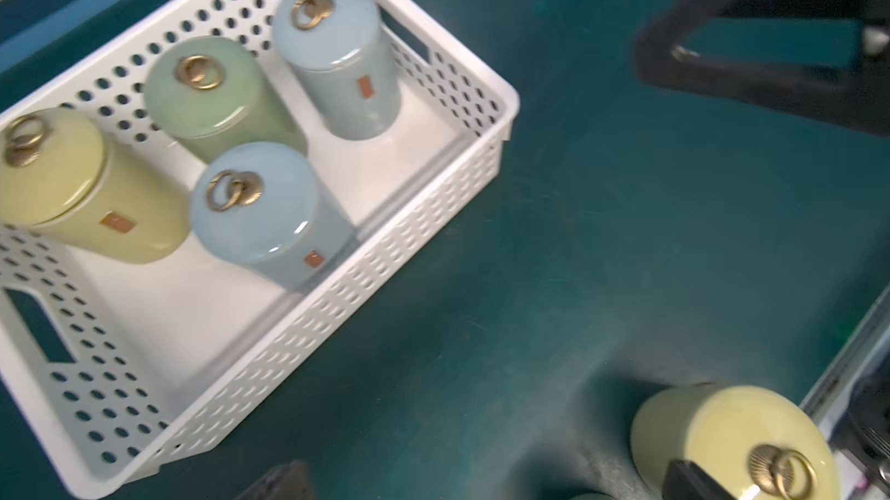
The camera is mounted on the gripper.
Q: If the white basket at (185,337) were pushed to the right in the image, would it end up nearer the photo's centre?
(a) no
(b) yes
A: (b) yes
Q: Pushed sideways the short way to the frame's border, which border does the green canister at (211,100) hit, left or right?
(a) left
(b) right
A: (a) left
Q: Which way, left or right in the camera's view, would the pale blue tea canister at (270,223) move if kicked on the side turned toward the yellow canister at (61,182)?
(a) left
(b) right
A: (b) right
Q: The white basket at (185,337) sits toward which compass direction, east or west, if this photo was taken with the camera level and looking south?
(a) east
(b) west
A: (a) east
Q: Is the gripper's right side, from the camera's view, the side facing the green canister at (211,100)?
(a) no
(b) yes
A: (a) no
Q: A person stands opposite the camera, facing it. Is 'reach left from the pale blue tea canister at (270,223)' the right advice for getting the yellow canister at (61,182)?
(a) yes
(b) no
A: (b) no
